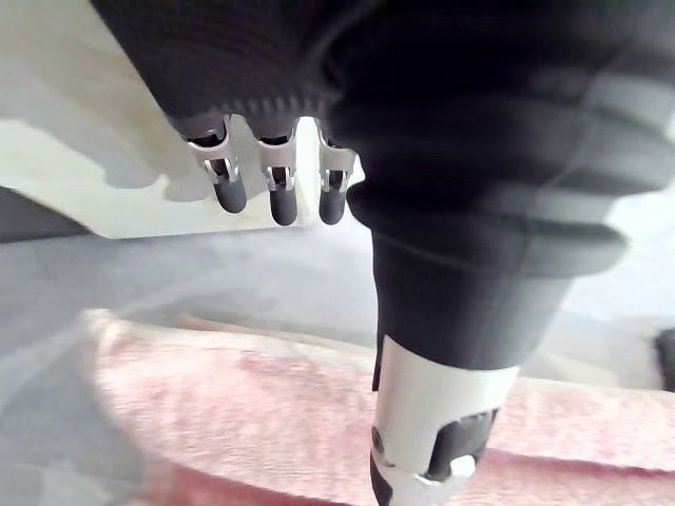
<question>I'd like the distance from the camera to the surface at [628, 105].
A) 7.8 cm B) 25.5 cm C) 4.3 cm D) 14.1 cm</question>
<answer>C) 4.3 cm</answer>
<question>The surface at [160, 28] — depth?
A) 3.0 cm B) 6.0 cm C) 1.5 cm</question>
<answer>B) 6.0 cm</answer>
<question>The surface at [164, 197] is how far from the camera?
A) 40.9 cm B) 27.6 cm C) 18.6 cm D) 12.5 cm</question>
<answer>C) 18.6 cm</answer>
